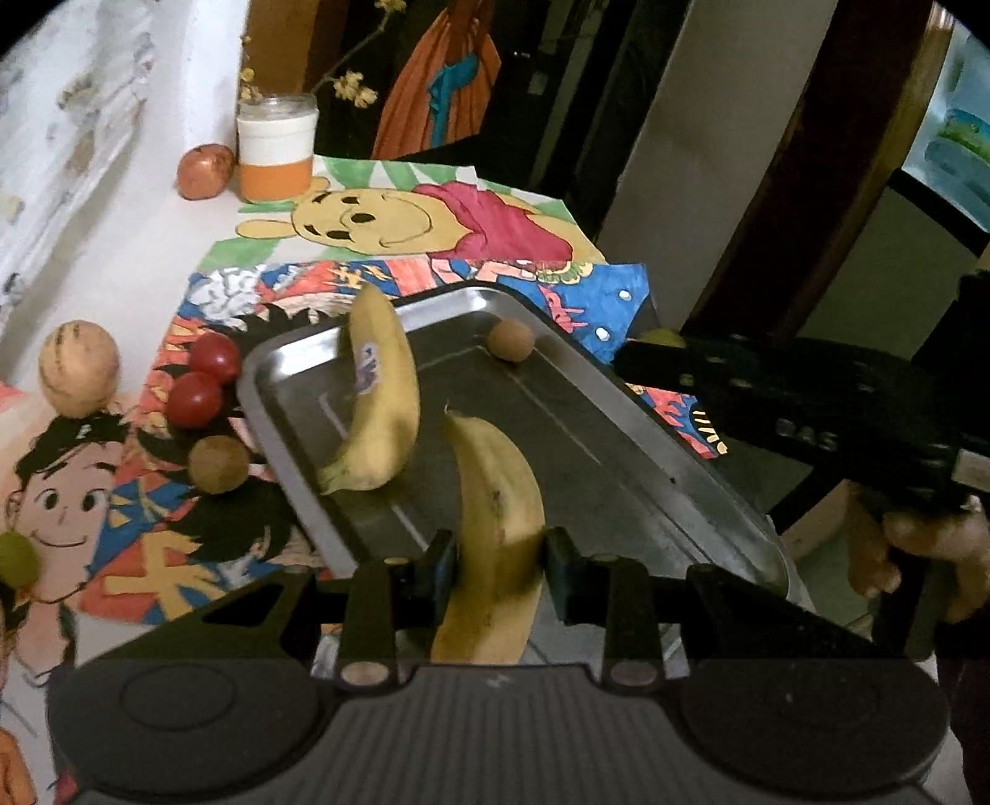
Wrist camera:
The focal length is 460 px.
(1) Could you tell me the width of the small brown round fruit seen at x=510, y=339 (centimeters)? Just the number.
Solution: 2.9
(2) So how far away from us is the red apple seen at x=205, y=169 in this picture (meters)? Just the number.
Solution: 0.338
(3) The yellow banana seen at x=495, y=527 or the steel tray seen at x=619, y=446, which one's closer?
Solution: yellow banana
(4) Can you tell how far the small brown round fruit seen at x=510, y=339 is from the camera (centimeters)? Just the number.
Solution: 28.2
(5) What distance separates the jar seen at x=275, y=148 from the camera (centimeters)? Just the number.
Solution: 34.0
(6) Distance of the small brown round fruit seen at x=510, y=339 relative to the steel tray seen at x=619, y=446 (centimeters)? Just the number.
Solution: 9.3
